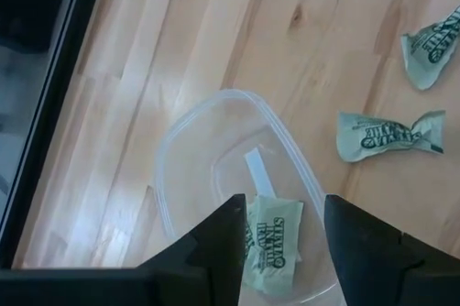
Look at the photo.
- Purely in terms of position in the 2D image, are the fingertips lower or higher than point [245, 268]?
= higher
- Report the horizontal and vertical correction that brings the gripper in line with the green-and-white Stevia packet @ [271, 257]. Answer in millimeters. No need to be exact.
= 2 left; 69 down
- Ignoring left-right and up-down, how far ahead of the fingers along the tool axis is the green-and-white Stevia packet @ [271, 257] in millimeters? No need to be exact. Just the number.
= 57
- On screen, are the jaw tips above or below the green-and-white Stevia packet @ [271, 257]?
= above
